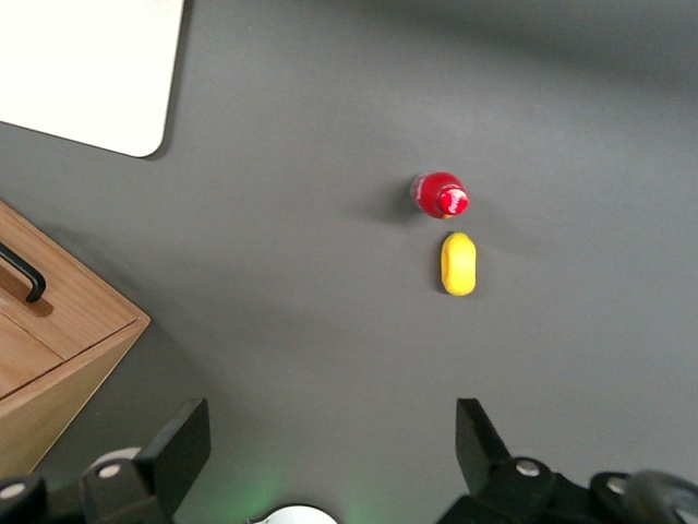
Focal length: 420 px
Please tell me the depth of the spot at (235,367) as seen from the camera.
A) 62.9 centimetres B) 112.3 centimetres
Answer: A
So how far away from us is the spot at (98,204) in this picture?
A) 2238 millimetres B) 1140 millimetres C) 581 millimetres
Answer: C
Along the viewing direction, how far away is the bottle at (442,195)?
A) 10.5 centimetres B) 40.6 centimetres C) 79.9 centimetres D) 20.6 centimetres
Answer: B
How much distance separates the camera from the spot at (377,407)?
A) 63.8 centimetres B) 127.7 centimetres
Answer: A
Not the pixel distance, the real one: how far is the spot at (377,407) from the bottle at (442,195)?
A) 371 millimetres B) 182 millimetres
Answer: A
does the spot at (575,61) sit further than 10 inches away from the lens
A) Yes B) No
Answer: A
